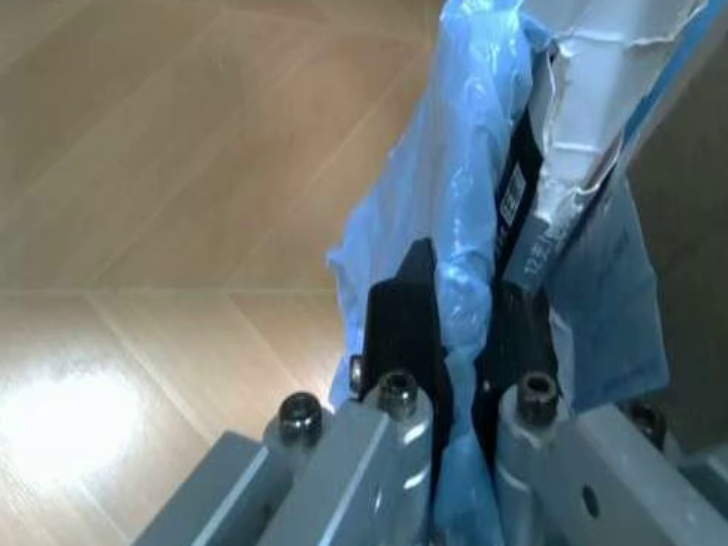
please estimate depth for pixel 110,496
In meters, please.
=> Roughly 0.704 meters from the viewpoint.
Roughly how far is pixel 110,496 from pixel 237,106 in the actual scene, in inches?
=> Looks like 19.8 inches.
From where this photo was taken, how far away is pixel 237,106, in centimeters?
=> 86.9 centimeters.
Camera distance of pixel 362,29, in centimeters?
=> Estimated at 96.3 centimeters.
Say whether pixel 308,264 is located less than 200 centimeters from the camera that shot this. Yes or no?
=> Yes
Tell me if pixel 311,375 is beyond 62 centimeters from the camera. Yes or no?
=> Yes
